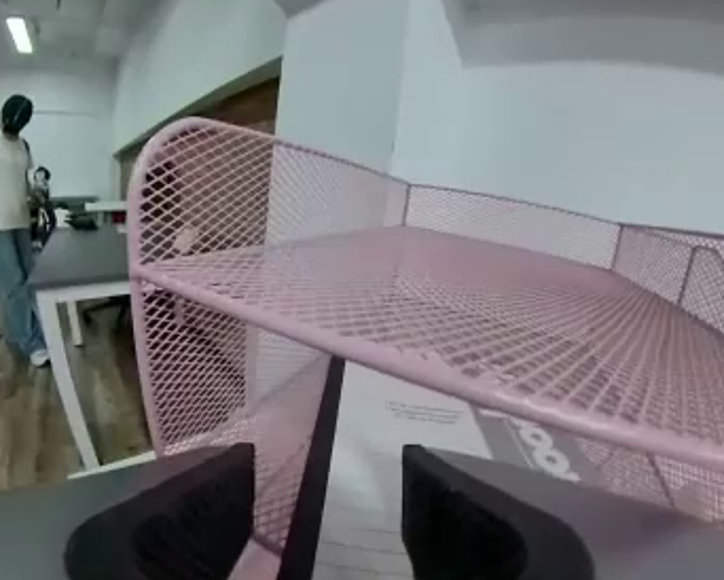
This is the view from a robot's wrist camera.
Find the distance between the spot at (191,68) and the camera.
(a) 133.9 centimeters
(b) 72.8 centimeters
(a) 133.9 centimeters
For this image, determine the depth of the spot at (123,261).
(a) 41.6 centimeters
(b) 27.9 centimeters
(c) 62.1 centimeters
(d) 92.5 centimeters
(d) 92.5 centimeters
Estimate the camera's range to the spot at (356,56).
(a) 28.5 centimeters
(b) 55.1 centimeters
(b) 55.1 centimeters
Quick one: the spot at (73,39) or the spot at (371,98), which is farther out from the camera?
(a) the spot at (73,39)
(b) the spot at (371,98)
(a) the spot at (73,39)
i need the depth for the spot at (350,9)
(a) 369.7 centimeters
(b) 194.9 centimeters
(c) 54.1 centimeters
(d) 102.7 centimeters
(c) 54.1 centimeters
how far is the spot at (356,56) from the spot at (350,9) in real life
(a) 21.0 centimeters
(b) 12.3 centimeters
(b) 12.3 centimeters
camera to the spot at (371,22) distance pls
(a) 51.2 centimeters
(b) 109.7 centimeters
(c) 235.3 centimeters
(d) 504.5 centimeters
(a) 51.2 centimeters
